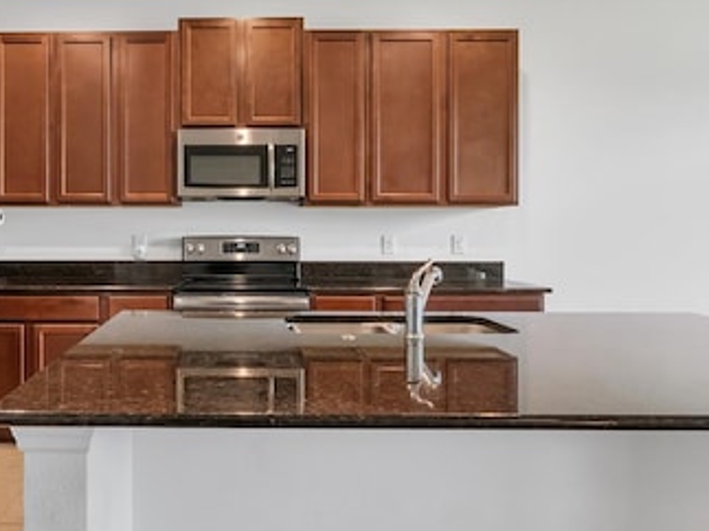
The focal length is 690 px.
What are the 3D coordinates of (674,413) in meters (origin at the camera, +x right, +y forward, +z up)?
(0.52, 1.29, -0.24)

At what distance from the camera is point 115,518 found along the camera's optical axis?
5.01ft

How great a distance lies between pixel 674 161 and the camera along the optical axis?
4.68m

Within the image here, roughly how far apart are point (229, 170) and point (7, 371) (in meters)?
1.68

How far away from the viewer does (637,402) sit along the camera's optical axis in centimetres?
135

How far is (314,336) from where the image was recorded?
1946 mm

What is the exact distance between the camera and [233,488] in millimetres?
1772

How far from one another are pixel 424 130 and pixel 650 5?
172 centimetres

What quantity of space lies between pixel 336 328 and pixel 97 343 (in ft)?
2.62

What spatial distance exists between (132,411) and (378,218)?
334 centimetres

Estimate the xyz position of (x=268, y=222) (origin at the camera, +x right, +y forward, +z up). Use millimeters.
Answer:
(-557, 4320, 274)

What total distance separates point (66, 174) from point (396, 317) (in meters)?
2.38

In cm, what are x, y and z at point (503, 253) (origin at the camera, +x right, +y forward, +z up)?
(91, 459, 9)

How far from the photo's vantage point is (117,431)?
155cm

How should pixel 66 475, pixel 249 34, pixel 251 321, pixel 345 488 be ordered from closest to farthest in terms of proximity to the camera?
1. pixel 66 475
2. pixel 345 488
3. pixel 251 321
4. pixel 249 34

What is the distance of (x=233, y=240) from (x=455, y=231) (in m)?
1.40

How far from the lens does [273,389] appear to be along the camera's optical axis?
1.35 metres

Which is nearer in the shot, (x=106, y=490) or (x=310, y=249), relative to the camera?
(x=106, y=490)

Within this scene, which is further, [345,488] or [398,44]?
[398,44]

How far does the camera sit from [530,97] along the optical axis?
451cm

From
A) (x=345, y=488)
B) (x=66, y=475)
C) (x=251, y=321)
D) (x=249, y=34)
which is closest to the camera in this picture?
(x=66, y=475)

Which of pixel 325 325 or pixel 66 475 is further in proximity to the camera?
pixel 325 325

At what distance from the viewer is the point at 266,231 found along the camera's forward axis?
433 cm
